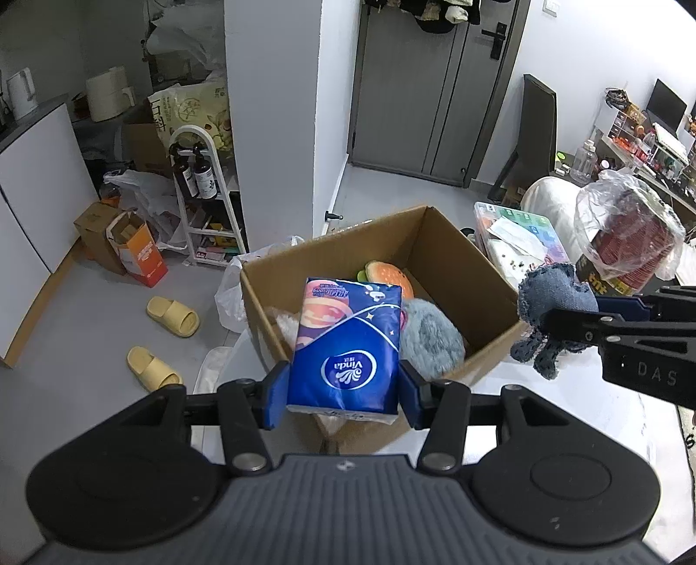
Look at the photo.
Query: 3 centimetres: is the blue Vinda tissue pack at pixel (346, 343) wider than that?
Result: yes
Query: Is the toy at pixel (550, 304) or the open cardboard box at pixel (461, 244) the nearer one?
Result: the toy
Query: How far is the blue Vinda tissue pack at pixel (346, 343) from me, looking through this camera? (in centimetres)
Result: about 15 centimetres
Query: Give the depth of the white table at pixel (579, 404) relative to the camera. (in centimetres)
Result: about 30 centimetres
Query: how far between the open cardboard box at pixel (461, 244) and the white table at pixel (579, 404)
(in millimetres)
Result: about 249 millimetres
